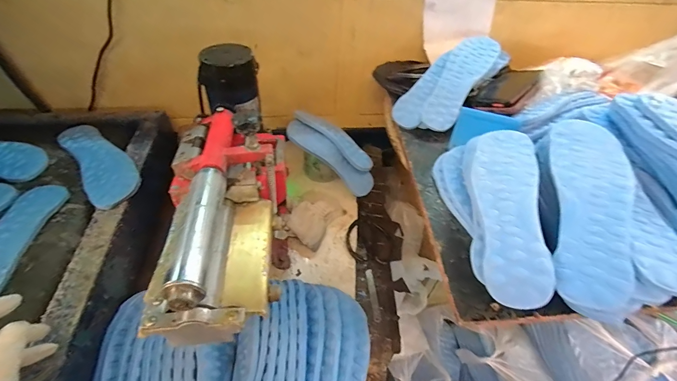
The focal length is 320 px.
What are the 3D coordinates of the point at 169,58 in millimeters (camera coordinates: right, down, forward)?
(-354, -277, 681)

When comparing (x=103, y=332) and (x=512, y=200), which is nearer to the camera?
(x=512, y=200)

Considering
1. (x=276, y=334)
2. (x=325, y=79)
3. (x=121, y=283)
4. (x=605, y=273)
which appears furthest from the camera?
(x=325, y=79)

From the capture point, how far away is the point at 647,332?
0.747 metres

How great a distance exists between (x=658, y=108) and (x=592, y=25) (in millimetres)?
409

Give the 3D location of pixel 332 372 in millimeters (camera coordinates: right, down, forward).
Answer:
(-8, 249, 444)

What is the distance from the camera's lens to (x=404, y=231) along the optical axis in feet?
2.311

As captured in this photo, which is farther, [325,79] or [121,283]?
[325,79]

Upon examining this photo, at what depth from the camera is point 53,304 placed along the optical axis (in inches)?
16.27

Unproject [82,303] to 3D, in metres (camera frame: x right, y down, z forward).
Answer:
(-0.326, 0.144, 0.414)

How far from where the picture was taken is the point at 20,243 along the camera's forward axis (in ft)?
1.541

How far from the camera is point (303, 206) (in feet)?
2.120

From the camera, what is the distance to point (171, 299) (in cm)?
28.4

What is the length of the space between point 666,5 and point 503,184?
659 mm

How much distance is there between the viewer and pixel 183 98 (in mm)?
776

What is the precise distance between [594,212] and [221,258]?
0.418 m

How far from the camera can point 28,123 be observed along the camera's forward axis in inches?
25.15

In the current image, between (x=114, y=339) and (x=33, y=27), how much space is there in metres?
0.601

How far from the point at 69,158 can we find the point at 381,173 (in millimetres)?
653

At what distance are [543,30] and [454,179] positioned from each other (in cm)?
46.8

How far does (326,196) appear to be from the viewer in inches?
28.22

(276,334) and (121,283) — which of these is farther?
(121,283)

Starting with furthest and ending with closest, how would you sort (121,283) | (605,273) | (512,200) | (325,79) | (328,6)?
(325,79)
(328,6)
(121,283)
(512,200)
(605,273)
